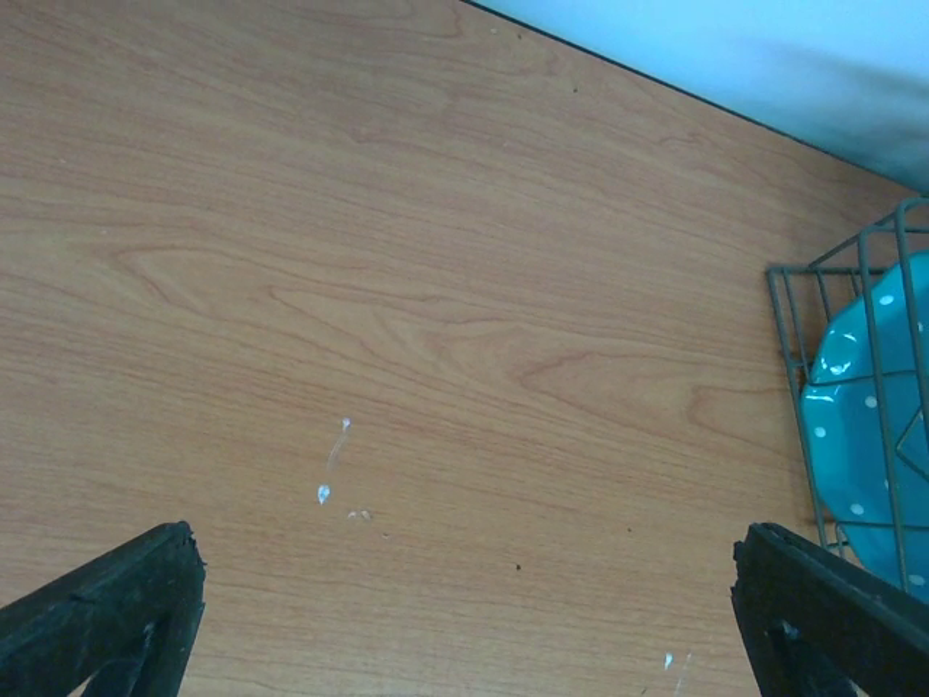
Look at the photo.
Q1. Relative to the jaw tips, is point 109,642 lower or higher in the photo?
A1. Point 109,642 is lower in the photo.

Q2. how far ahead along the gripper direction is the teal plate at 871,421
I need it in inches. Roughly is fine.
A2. 8 inches or so.

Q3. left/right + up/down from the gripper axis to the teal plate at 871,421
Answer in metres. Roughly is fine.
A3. It's 0.23 metres right and 0.10 metres down in the gripper's frame.

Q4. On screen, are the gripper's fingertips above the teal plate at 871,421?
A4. No.

